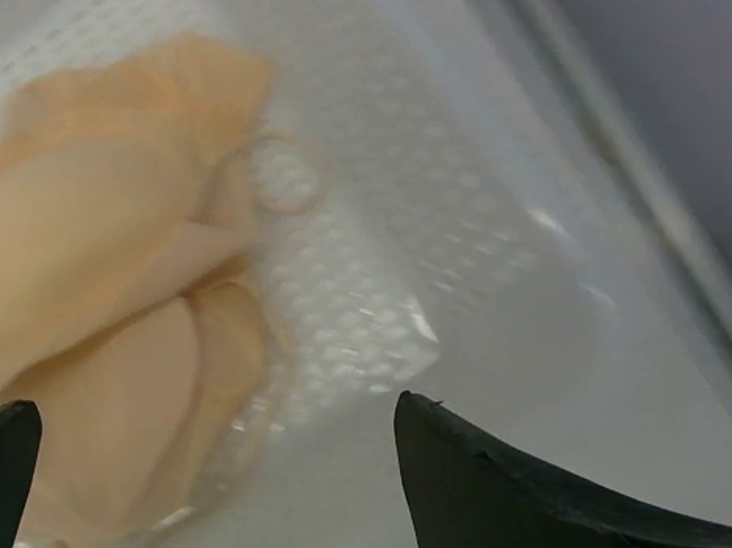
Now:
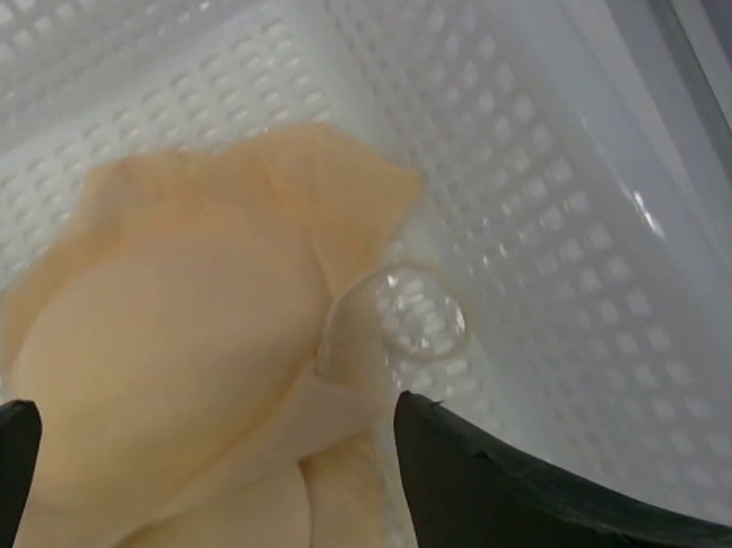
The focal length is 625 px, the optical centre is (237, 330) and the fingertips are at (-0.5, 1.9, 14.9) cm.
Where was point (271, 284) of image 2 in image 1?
[153, 157]
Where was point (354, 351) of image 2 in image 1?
[230, 208]
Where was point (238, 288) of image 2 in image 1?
[125, 164]
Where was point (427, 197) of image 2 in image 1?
[285, 80]
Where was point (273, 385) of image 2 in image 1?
[156, 231]
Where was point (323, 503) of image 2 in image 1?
[209, 330]
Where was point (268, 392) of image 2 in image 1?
[152, 238]
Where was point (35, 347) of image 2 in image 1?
out of view
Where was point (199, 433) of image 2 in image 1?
[94, 275]
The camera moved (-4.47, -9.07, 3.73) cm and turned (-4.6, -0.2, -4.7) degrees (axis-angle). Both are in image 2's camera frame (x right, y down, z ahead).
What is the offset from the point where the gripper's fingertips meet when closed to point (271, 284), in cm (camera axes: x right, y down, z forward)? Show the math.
In image 1: (153, 157)
Lens distortion: small
With the camera's turn undone = (153, 157) rotated by (4.6, 0.2, 4.7) degrees = (170, 95)
Shift in y = 95 - 284 = -189 px
Pixels from centre = 95 - 330 = -235 px
Depth = (focal length * move down - pixels from centre * move ahead) / shift = (625 * (-9.07) - (-235) * 3.73) / (-189) = (-5668.75 - (-876.55)) / (-189) = -4792.2 / (-189) = 25.4 cm
Right of the camera = (x - centre x) * depth / focal length = (271 - 237) * 25.4 / 625 = 1.4 cm
Down from the camera = (y - centre y) * depth / focal length = (284 - 330) * 25.4 / 625 = -1.9 cm
From the fingertips = (right, down, depth) - fingertips = (1.4, -1.9, 25.4) - (-0.5, 1.9, 14.9) = (1.9, -3.8, 10.5) cm
Would the fingertips close on that exact spot? no
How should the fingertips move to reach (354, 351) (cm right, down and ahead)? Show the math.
In image 1: (230, 208)
Lens distortion: small
With the camera's turn undone = (230, 208) rotated by (4.6, 0.2, 4.7) degrees = (244, 155)
Shift in y = 155 - 351 = -196 px
Pixels from centre = 155 - 330 = -175 px
Depth = (focal length * move down - pixels from centre * move ahead) / shift = (625 * (-9.07) - (-175) * 3.73) / (-196) = (-5668.75 - (-652.75)) / (-196) = -5016 / (-196) = 25.6 cm
Right of the camera = (x - centre x) * depth / focal length = (354 - 237) * 25.6 / 625 = 4.8 cm
Down from the camera = (y - centre y) * depth / focal length = (351 - 330) * 25.6 / 625 = 0.9 cm
From the fingertips = (right, down, depth) - fingertips = (4.8, 0.9, 25.6) - (-0.5, 1.9, 14.9) = (5.3, -1.0, 10.7) cm
Would the fingertips close on that exact spot? no
